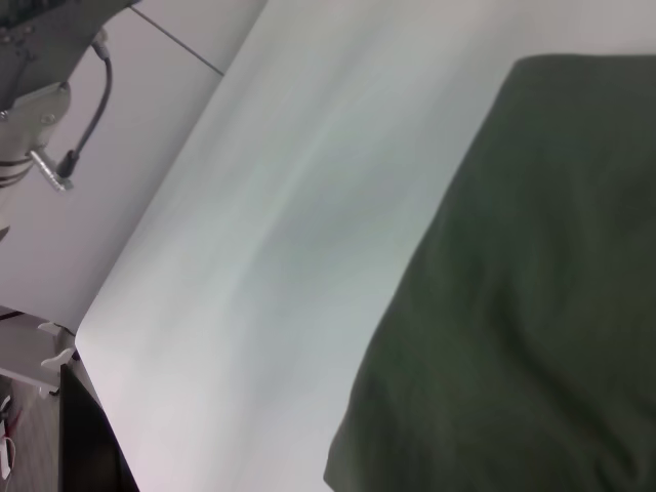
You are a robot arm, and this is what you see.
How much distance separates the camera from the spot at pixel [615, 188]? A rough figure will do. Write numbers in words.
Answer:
two hundred eighty-four millimetres
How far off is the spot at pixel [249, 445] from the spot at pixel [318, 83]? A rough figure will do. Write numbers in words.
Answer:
three hundred forty-nine millimetres
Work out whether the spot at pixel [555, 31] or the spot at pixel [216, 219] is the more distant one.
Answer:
the spot at pixel [216, 219]
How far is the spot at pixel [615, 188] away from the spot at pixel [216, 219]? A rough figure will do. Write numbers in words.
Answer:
four hundred thirty-three millimetres
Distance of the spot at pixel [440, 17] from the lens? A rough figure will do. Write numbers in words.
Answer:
four hundred eighty-eight millimetres
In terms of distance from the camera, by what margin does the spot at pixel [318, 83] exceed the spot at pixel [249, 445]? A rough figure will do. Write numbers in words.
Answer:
one hundred eighty-five millimetres
